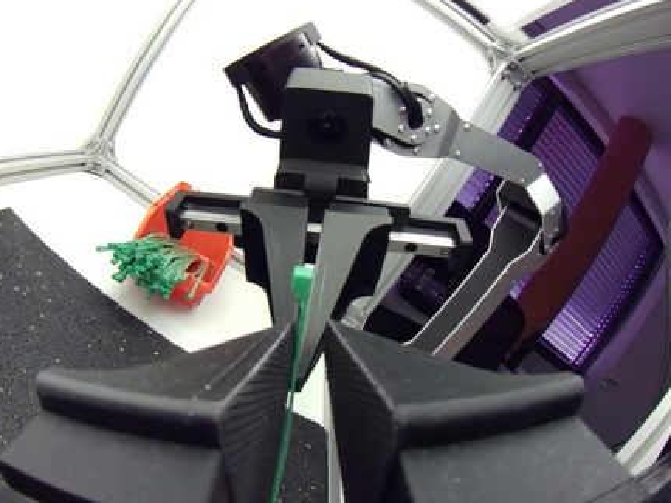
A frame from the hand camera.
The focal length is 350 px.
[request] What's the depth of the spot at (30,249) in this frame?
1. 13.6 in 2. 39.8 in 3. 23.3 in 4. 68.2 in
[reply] 1
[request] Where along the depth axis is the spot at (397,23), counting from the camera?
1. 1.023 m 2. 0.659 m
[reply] 2
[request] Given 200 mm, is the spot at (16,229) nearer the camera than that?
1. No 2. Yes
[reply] 1
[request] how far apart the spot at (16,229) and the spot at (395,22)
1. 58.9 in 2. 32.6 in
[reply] 2
